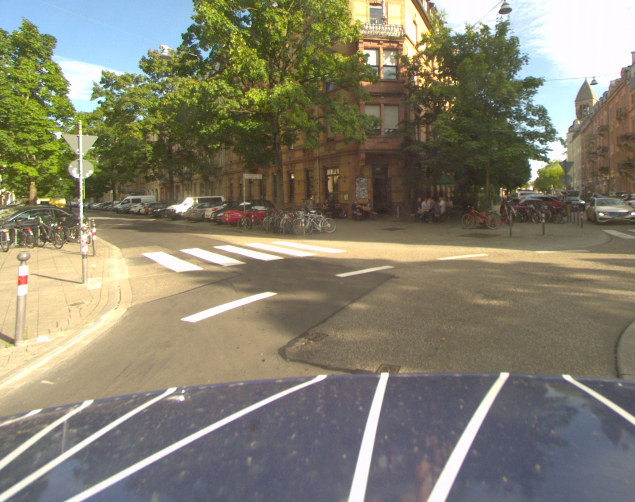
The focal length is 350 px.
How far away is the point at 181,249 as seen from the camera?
13.4 meters

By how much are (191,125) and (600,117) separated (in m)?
66.2

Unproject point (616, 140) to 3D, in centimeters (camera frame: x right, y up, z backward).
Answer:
(4323, 1541, -4226)

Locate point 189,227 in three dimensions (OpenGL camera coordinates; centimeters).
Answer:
(-784, 167, -2475)

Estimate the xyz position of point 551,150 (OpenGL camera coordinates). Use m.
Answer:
(9.81, 4.08, -12.84)

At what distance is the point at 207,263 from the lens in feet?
33.7

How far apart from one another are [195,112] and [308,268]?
15273mm

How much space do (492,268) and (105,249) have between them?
13.5 m

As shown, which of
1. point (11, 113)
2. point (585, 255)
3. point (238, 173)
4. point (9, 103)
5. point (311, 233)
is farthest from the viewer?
point (238, 173)

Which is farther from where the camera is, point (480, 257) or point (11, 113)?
point (11, 113)

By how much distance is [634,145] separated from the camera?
1329 inches

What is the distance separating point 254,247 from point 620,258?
1108cm

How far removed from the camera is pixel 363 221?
69.7ft

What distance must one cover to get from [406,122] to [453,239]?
11198mm

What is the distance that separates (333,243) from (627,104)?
162ft

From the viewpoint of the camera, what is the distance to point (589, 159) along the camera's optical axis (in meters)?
60.0

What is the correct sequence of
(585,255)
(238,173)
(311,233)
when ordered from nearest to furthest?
(585,255) → (311,233) → (238,173)

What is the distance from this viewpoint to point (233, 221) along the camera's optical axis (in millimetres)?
21371

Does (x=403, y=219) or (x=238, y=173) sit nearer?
(x=403, y=219)

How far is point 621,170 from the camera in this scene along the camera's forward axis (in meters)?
39.8

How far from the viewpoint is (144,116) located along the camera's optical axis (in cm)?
3354

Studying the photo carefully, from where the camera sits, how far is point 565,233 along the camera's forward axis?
1285cm

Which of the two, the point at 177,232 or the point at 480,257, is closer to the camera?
the point at 480,257
